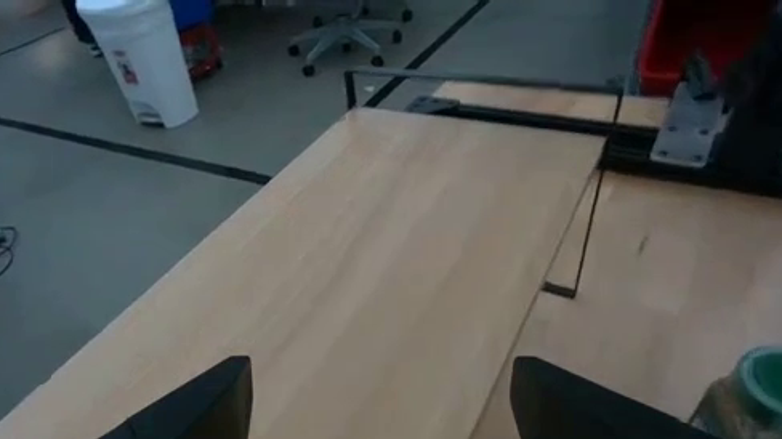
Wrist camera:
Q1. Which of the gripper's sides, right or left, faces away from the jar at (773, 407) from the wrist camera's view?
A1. left

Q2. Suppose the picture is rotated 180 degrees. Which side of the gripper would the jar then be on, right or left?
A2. left

